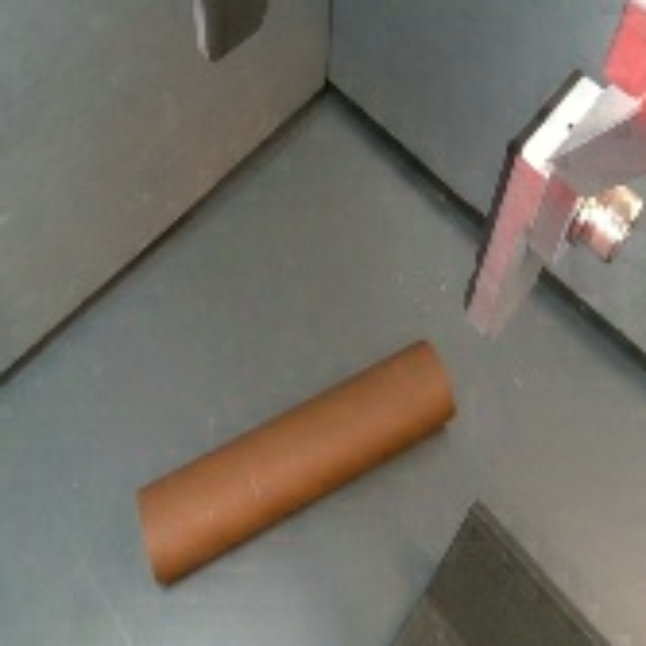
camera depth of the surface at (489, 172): 0.352 m
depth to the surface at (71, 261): 0.326 m
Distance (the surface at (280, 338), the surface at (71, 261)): 0.118 m
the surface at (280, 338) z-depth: 0.331 m
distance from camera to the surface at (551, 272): 0.348 m
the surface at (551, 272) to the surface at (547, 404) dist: 0.064 m
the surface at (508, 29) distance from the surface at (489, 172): 0.063 m
